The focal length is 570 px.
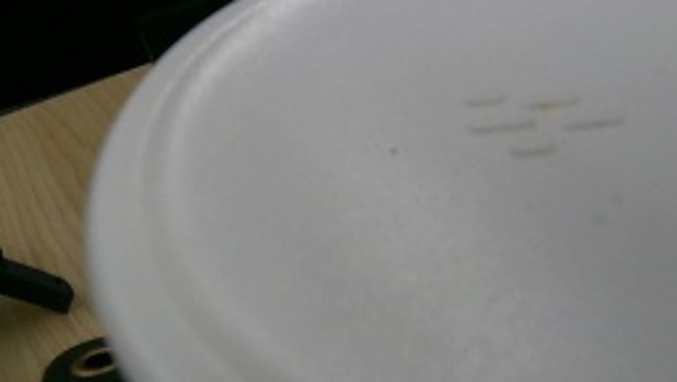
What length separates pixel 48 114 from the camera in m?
0.53

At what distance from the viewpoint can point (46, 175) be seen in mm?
463

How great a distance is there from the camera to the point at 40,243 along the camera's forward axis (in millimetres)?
410

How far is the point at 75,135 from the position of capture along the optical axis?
19.64 inches

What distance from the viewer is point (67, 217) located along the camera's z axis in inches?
16.76

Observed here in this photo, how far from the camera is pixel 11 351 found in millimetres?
348

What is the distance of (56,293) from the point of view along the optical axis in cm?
35.2

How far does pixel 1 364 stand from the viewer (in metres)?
0.34

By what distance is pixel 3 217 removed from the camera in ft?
1.42
